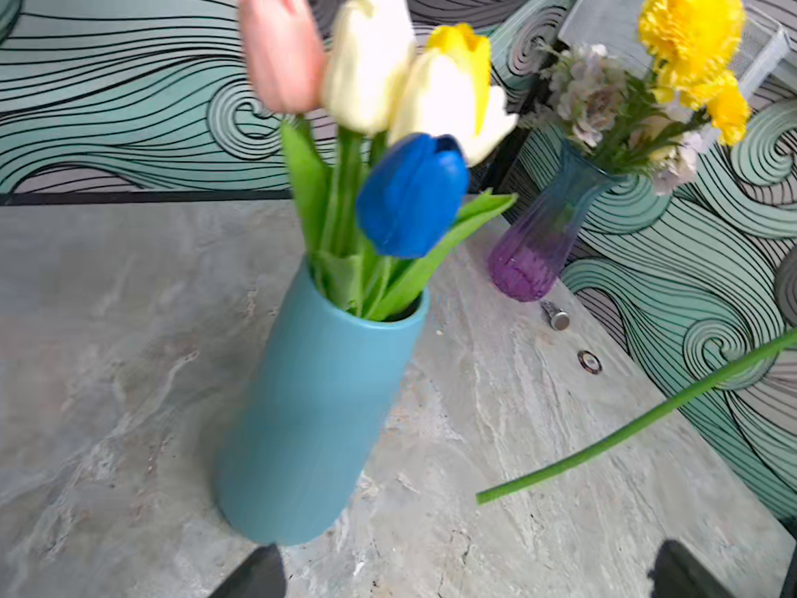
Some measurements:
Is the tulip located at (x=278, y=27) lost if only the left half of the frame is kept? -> no
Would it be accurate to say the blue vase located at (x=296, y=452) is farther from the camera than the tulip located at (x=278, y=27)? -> yes
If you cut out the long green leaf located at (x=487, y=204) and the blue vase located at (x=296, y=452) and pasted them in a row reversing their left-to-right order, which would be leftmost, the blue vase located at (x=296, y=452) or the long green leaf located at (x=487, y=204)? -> the long green leaf
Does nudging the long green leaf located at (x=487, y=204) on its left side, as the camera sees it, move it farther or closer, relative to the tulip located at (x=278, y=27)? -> farther
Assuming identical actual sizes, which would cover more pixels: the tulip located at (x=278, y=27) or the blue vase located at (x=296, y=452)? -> the tulip
